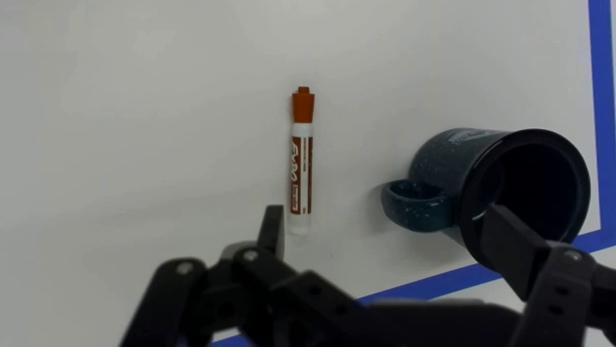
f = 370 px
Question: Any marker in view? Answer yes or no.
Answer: yes

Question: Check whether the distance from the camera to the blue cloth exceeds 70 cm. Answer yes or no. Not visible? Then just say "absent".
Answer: absent

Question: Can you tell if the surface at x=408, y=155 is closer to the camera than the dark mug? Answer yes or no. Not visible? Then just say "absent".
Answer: no

